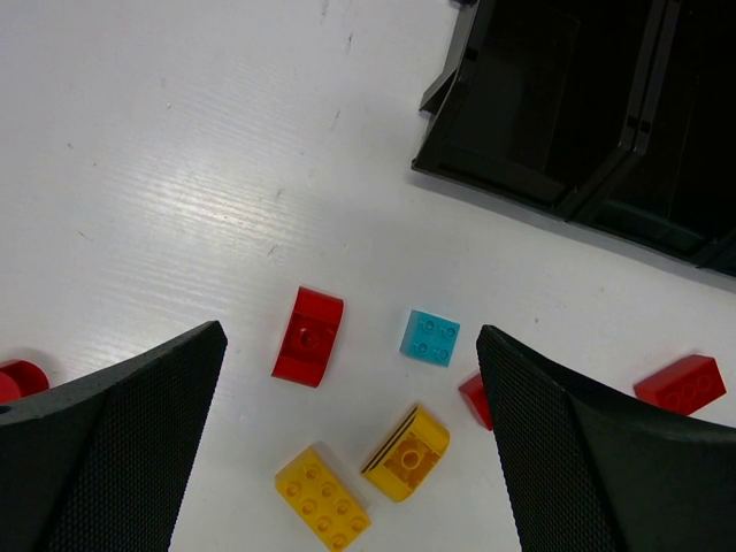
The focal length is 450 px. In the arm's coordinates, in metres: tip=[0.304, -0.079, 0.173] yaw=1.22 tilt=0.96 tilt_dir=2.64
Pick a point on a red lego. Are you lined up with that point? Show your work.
Red lego: pixel (311, 336)
Going straight down, the gripper lands at: (310, 318)
Error right in the picture ≈ 0.001 m
Error up in the picture ≈ -0.011 m
Picture right, in the arm's axes = (cos(yaw), sin(yaw)) = (cos(1.22), sin(1.22)) = (0.344, 0.939)
Picture up, in the arm's axes = (-sin(yaw), cos(yaw)) = (-0.939, 0.344)
Move = error right × picture right + error up × picture up = 0.001 × (0.344, 0.939) + (-0.011) × (-0.939, 0.344) = (0.011, -0.003) m
Target = tip + move = (0.304, -0.079) + (0.011, -0.003) = (0.315, -0.082) m
Length of the move = √(0.011² + (-0.003)²) = 0.011 m
Lined up (within 0.02 m)? 0.011 < 0.02, so yes
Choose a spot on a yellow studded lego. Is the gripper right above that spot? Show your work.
Yellow studded lego: pixel (307, 483)
Going straight down, the gripper lands at: (310, 318)
Error right in the picture ≈ 0.001 m
Error up in the picture ≈ -0.106 m
Picture right, in the arm's axes = (cos(yaw), sin(yaw)) = (cos(1.22), sin(1.22)) = (0.344, 0.939)
Picture up, in the arm's axes = (-sin(yaw), cos(yaw)) = (-0.939, 0.344)
Move = error right × picture right + error up × picture up = 0.001 × (0.344, 0.939) + (-0.106) × (-0.939, 0.344) = (0.100, -0.036) m
Target = tip + move = (0.304, -0.079) + (0.100, -0.036) = (0.404, -0.115) m
Length of the move = √(0.100² + (-0.036)²) = 0.106 m
Lined up (within 0.02 m)? 0.106 ≥ 0.02, so no
